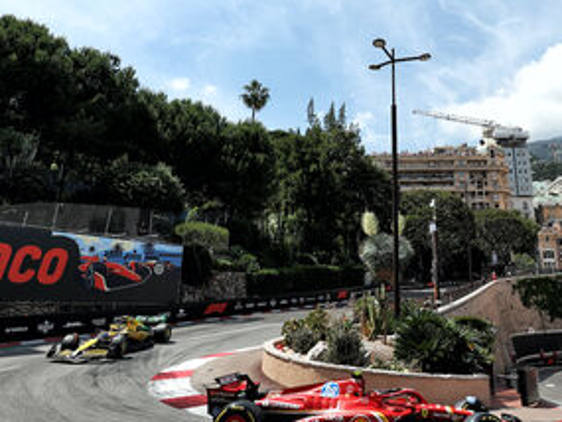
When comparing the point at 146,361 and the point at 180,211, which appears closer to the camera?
the point at 146,361

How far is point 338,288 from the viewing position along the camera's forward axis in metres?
49.8

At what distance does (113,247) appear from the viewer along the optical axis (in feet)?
96.1

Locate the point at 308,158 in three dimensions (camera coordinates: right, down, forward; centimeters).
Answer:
(396, -635, 5614)

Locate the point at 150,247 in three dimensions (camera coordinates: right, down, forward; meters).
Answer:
(-7.14, 2.10, 30.84)

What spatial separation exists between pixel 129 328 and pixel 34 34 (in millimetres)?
30984

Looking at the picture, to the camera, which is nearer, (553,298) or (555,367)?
(555,367)

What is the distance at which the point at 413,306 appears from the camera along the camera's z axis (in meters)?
18.1

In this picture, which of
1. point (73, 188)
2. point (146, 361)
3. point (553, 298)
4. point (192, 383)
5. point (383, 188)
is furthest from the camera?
point (383, 188)

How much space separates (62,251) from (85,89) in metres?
21.0

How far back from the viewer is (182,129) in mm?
47474

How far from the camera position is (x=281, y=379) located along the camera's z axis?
41.8ft

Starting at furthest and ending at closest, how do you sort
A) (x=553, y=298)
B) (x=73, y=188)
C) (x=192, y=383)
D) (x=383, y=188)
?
1. (x=383, y=188)
2. (x=73, y=188)
3. (x=553, y=298)
4. (x=192, y=383)

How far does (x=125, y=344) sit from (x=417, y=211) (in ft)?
207

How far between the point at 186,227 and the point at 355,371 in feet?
98.3

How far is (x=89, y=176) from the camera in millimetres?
42966

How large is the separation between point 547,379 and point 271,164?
111 feet

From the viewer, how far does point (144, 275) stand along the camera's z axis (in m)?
30.3

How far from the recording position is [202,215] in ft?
166

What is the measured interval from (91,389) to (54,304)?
57.7 feet

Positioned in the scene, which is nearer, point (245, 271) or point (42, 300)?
point (42, 300)

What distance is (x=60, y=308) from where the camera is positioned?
94.8ft

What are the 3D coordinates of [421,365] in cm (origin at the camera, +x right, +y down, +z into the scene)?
(331, 360, 1036)
